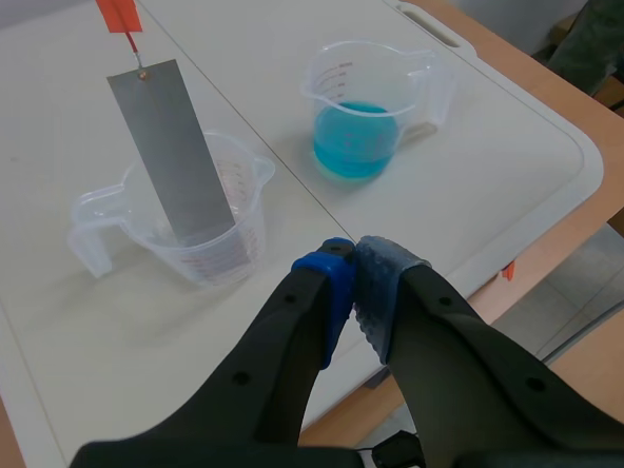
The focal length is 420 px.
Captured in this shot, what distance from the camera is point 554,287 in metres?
1.309

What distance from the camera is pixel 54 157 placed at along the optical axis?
15.35 inches

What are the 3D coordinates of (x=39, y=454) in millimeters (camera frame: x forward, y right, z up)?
(260, -174, -141)

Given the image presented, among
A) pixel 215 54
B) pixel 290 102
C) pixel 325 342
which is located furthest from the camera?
pixel 215 54

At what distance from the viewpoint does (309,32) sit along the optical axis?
1.627 ft

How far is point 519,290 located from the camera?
22.63 inches

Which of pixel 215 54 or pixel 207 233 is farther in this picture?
pixel 215 54

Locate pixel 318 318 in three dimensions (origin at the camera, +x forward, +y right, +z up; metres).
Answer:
(0.103, 0.002, -0.021)

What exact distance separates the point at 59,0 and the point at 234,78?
14.76 inches

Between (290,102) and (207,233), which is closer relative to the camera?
(207,233)

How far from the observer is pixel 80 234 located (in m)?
0.268

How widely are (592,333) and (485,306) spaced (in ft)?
0.449

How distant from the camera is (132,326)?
30.8 centimetres

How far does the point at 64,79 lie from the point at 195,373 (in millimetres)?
355

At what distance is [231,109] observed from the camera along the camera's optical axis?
426 mm

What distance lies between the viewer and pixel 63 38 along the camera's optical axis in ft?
1.572

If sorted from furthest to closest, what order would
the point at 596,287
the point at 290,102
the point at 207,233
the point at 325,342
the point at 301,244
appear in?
the point at 596,287 → the point at 290,102 → the point at 301,244 → the point at 207,233 → the point at 325,342

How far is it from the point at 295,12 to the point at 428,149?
0.847 ft

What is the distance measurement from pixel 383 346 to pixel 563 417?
5.8 cm

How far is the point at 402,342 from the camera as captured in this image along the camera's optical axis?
10.5 cm

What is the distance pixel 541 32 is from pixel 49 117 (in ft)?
6.152

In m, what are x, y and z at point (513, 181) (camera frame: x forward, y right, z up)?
(0.386, 0.189, 0.049)

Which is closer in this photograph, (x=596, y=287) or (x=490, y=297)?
(x=490, y=297)
